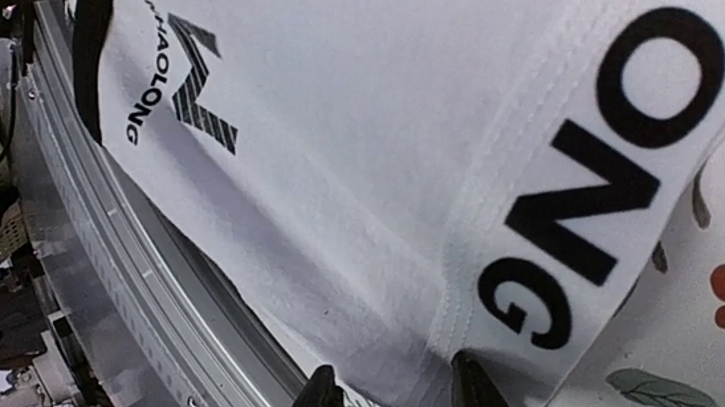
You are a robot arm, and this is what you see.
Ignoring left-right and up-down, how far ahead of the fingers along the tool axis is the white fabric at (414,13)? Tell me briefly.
About 1.3 cm.
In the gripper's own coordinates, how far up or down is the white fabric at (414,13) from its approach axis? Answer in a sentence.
Moving 7.7 cm up aligns it.
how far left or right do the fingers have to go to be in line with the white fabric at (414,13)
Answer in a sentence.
It comes to 0.2 cm right.
